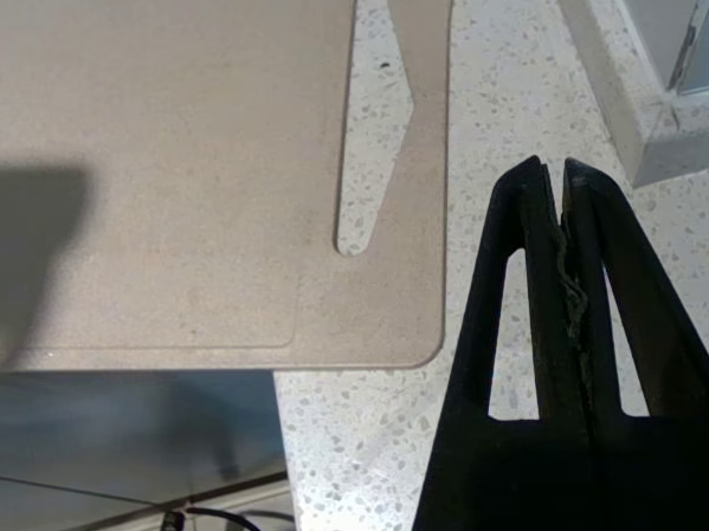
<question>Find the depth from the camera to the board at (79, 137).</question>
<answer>38.4 centimeters</answer>
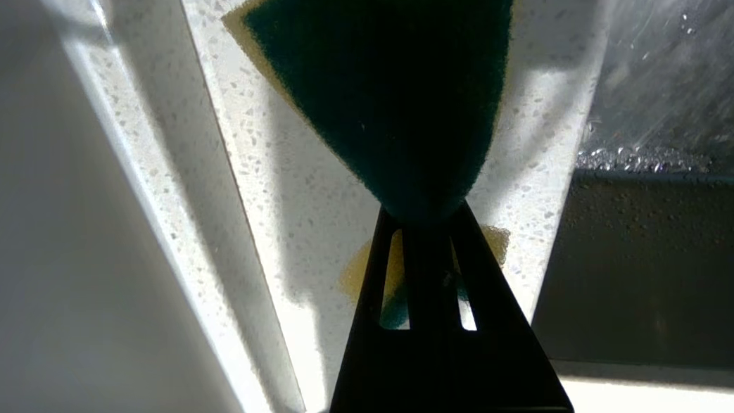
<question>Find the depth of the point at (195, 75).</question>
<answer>18.3 centimeters</answer>
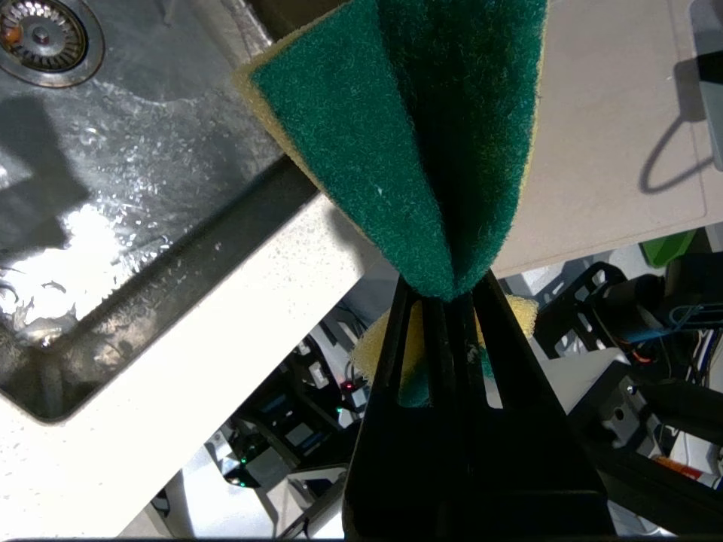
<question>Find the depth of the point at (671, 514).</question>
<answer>27.0 centimeters</answer>
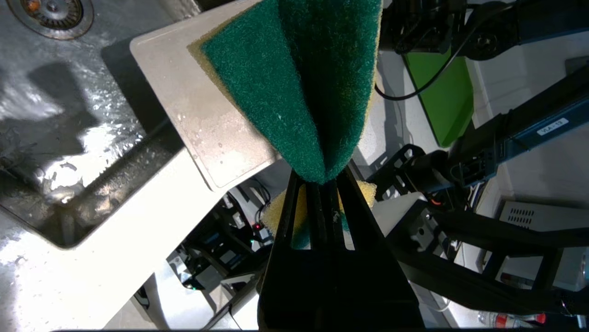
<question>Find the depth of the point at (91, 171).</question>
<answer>54.9 centimeters</answer>
